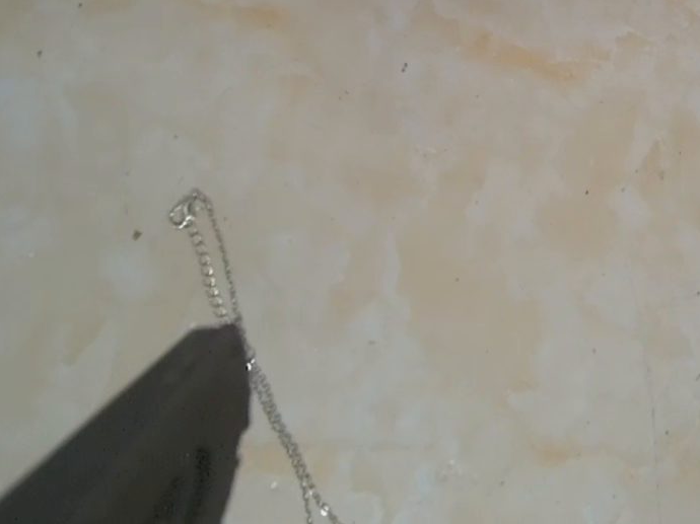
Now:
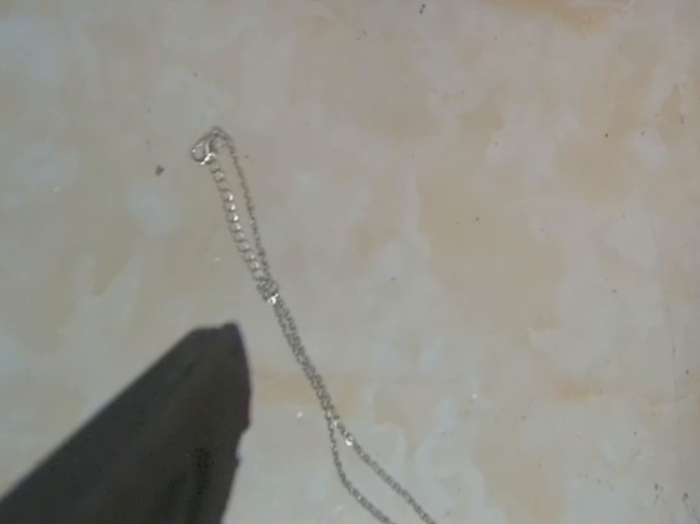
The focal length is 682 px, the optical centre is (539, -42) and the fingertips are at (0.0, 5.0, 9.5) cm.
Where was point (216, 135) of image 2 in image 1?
[195, 198]
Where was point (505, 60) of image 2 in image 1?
[486, 118]
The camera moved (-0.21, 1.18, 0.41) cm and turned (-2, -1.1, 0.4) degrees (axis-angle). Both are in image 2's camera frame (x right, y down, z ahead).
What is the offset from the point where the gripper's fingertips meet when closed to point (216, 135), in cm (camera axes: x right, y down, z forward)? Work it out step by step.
Same point in image 1: (195, 198)
Lens distortion: small, but non-square pixels can throw off triangulation
Depth ≈ 22.1 cm
Right of the camera ≈ -10.5 cm
Down from the camera ≈ 5.4 cm
Offset = (right, down, depth) - fingertips = (-10.5, 5.4, 22.1) - (0.0, 5.0, 9.5) = (-10.5, 0.4, 12.6) cm
Between the fingers? no
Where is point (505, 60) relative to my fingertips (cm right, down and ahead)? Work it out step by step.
Same point in image 1: (486, 118)
Lens distortion: small, but non-square pixels can throw off triangulation
Depth ≈ 25.6 cm
Right of the camera ≈ -1.3 cm
Down from the camera ≈ 3.6 cm
Offset = (right, down, depth) - fingertips = (-1.3, 3.6, 25.6) - (0.0, 5.0, 9.5) = (-1.3, -1.4, 16.1) cm
Between the fingers? no
